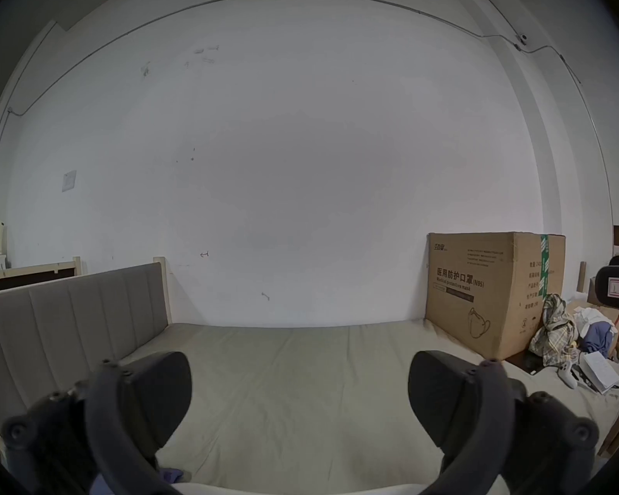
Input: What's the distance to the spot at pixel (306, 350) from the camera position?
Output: 850 millimeters.
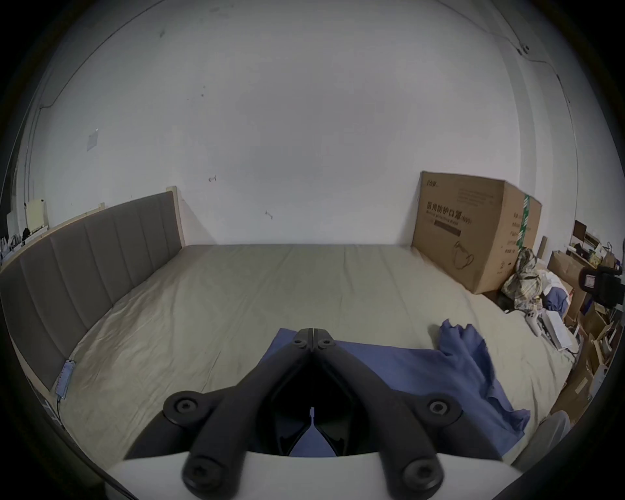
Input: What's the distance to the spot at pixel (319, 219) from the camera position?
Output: 1046 millimeters.
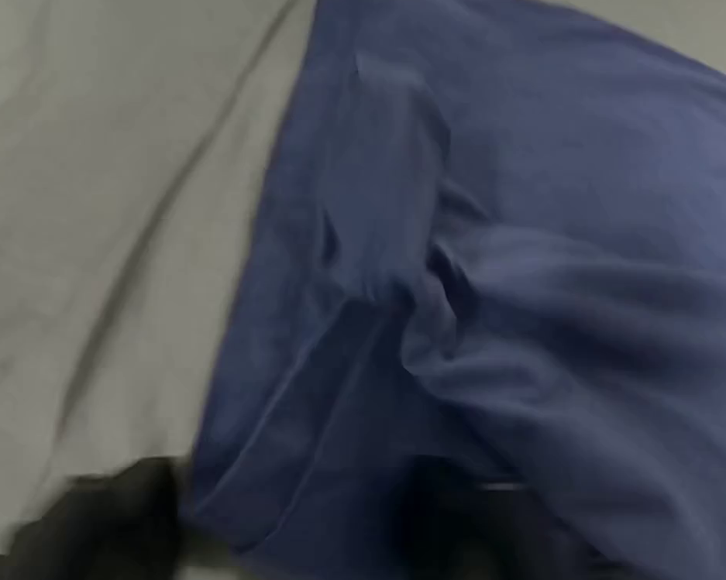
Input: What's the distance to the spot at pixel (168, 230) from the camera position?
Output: 138 millimeters.
